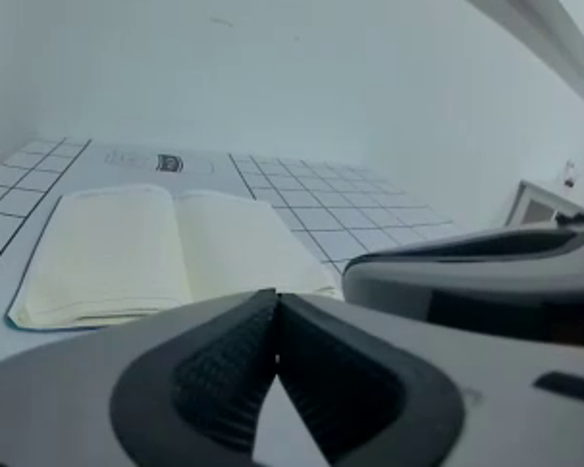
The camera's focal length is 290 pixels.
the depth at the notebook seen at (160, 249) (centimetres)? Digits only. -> 29.9
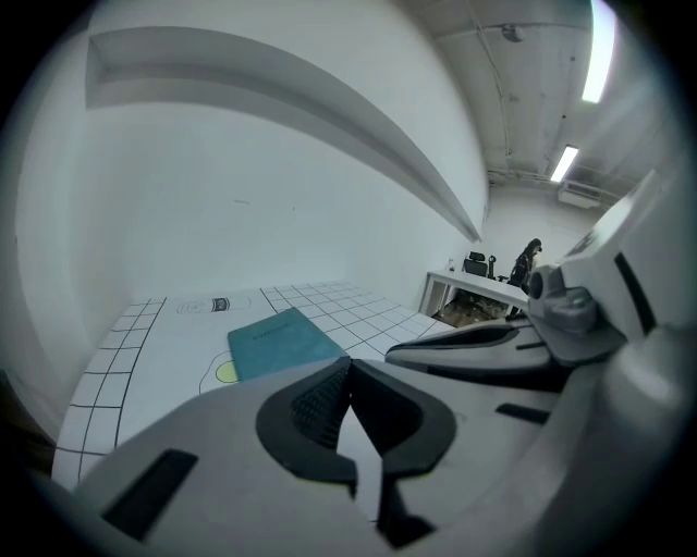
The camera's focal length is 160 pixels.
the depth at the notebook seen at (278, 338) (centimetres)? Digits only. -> 26.2
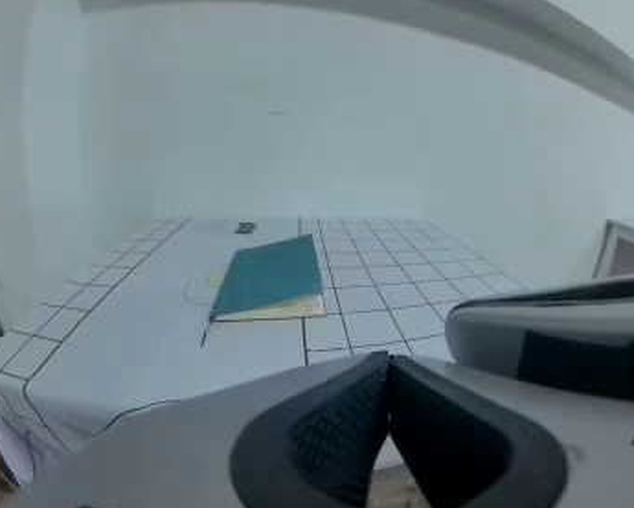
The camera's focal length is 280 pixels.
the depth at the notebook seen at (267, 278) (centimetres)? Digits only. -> 42.0
